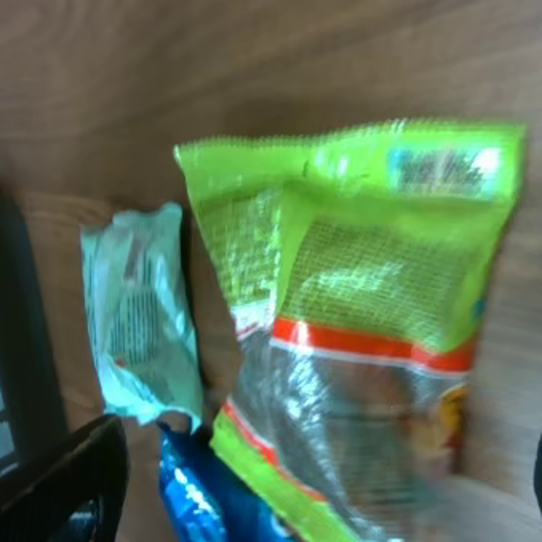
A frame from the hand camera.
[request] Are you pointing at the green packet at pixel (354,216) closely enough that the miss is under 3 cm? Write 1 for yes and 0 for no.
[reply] 1
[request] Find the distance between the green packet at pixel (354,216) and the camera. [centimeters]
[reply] 18.3
